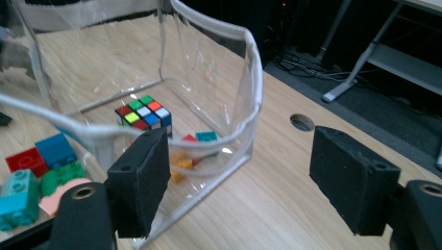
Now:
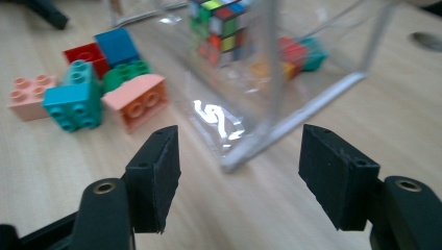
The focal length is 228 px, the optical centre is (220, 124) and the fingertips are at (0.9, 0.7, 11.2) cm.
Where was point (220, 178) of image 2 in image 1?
out of view
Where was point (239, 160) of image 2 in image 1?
[145, 242]
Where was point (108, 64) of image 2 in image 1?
[47, 165]
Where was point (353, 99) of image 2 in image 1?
[239, 178]
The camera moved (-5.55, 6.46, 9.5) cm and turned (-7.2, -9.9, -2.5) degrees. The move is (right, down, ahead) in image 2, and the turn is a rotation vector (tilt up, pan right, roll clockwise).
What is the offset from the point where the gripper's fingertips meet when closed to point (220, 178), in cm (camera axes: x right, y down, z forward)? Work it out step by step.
Match in image 1: out of view, so can't triangulate
Depth ≈ 17.4 cm
Right of the camera = (x - centre x) * depth / focal length = (220 - 220) * 17.4 / 228 = 0.0 cm
Down from the camera = (y - centre y) * depth / focal length = (178 - 124) * 17.4 / 228 = 4.1 cm
Offset = (right, down, depth) - fingertips = (0.0, 4.1, 17.4) - (0.9, 0.7, 11.2) = (-0.9, 3.4, 6.2) cm
Is that point where the fingertips would close? no
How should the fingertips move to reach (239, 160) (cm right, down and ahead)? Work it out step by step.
Match in image 1: (145, 242)
Lens distortion: small
Corrected for the turn = (145, 242) rotated by (7.2, 9.9, 2.5) degrees = (185, 202)
Parallax in x = 185 - 239 = -54 px
Pixels from centre = 185 - 220 = -35 px
Depth = (focal length * move right - pixels from centre * move ahead) / parallax = (228 * (-5.55) - (-35) * 9.5) / (-54) = (-1265.4 - (-332.5)) / (-54) = -932.9 / (-54) = 17.3 cm
Right of the camera = (x - centre x) * depth / focal length = (239 - 220) * 17.3 / 228 = 1.4 cm
Down from the camera = (y - centre y) * depth / focal length = (160 - 124) * 17.3 / 228 = 2.7 cm
Offset = (right, down, depth) - fingertips = (1.4, 2.7, 17.3) - (0.9, 0.7, 11.2) = (0.5, 2.0, 6.1) cm
Is that point where the fingertips would close? no
